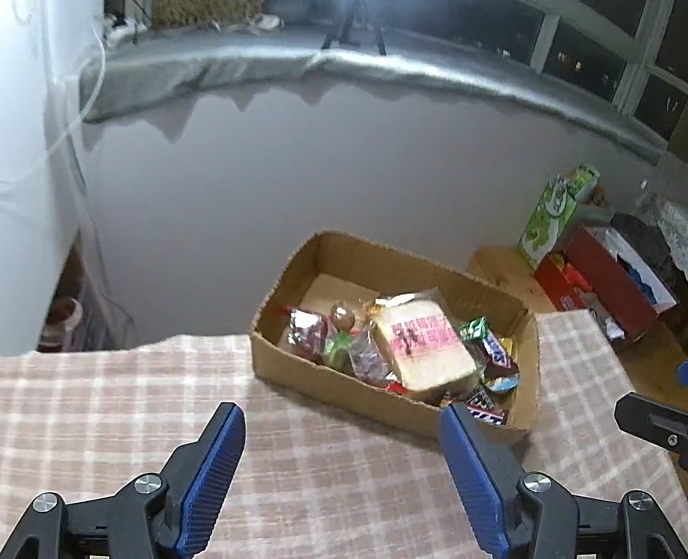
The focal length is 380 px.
Say which is more distant from the camera: the spot at (x=230, y=237) or the spot at (x=286, y=414). Answer in a sentence.
The spot at (x=230, y=237) lies farther out.

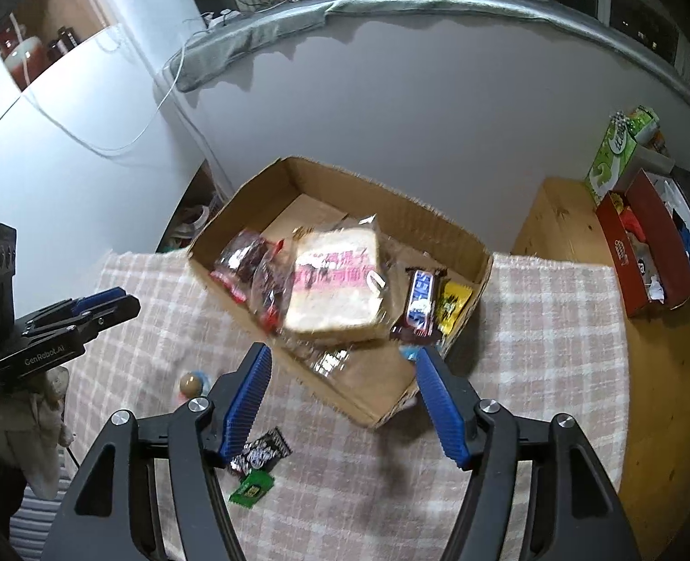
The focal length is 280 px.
Say which is more distant from the camera: the spot at (x=109, y=272) or the spot at (x=417, y=342). Answer in a sentence.
The spot at (x=109, y=272) lies farther out.

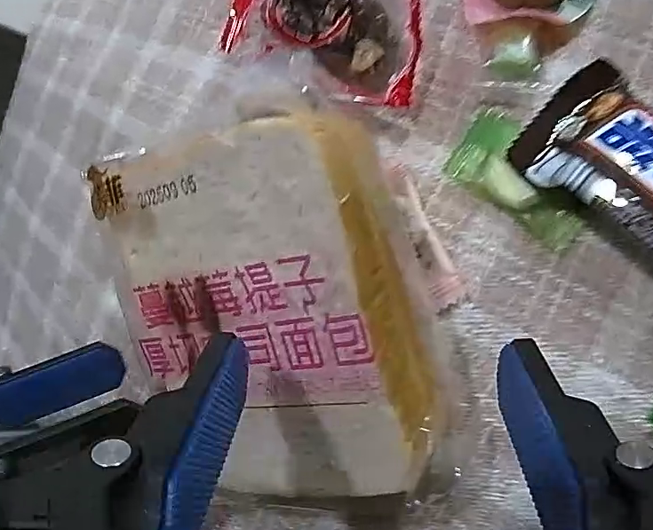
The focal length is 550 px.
Say which is more distant from the camera: the spot at (x=55, y=267) or the spot at (x=645, y=59). Answer in a sentence.
The spot at (x=55, y=267) lies farther out.

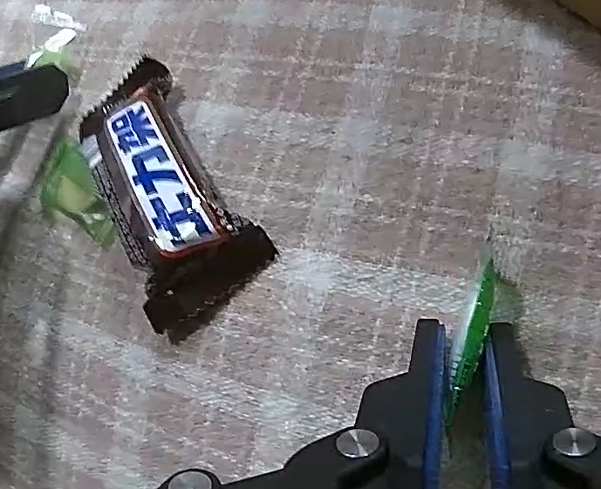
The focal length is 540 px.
Say which is more distant from the camera: the spot at (x=234, y=0) or the spot at (x=556, y=86). Answer in a sentence.
The spot at (x=234, y=0) lies farther out.

